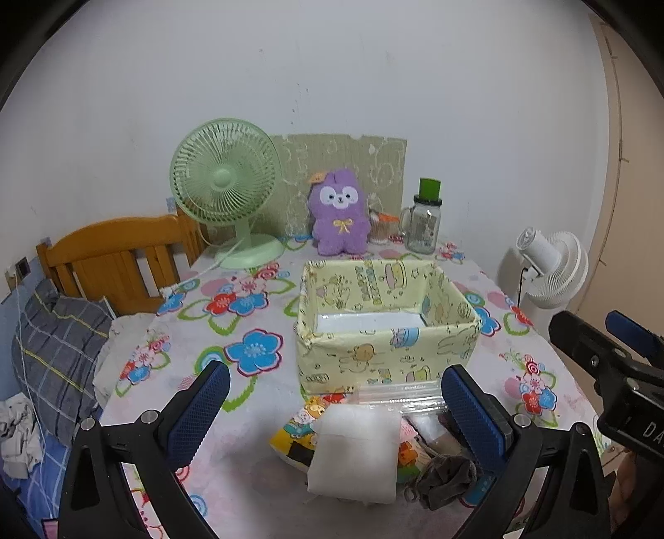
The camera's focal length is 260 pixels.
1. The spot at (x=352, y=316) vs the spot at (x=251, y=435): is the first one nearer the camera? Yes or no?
No.
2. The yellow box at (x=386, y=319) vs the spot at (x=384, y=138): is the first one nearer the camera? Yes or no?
Yes.
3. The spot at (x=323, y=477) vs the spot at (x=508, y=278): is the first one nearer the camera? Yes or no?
Yes.
